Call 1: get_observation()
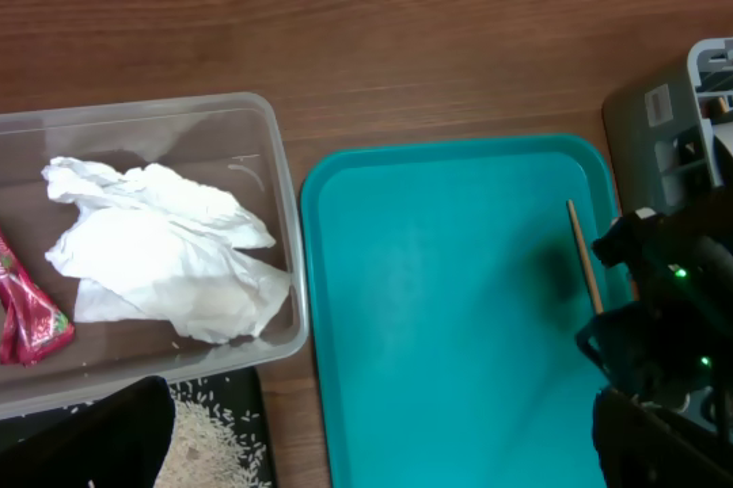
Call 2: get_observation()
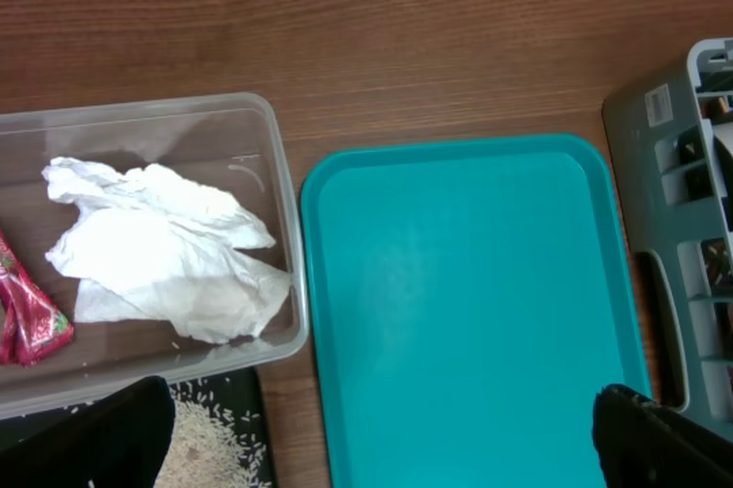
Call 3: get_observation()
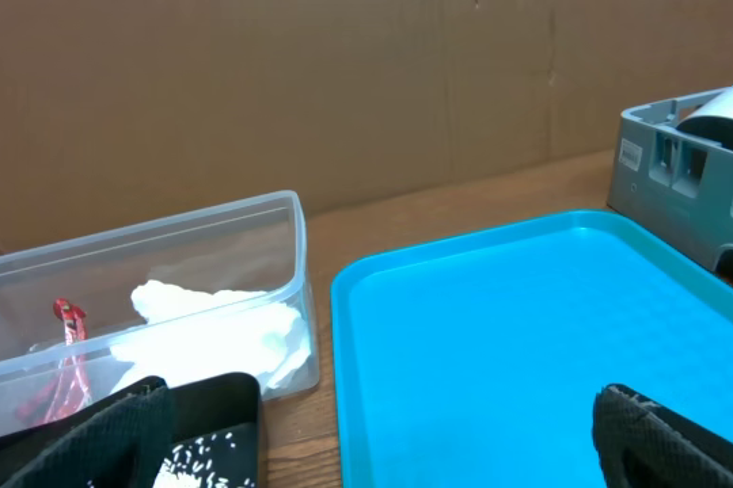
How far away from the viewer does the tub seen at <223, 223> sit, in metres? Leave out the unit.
0.429

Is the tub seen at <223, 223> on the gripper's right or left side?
left

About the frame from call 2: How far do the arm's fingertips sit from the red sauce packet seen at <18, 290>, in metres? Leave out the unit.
0.360

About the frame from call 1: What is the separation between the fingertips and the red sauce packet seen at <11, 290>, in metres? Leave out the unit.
0.361

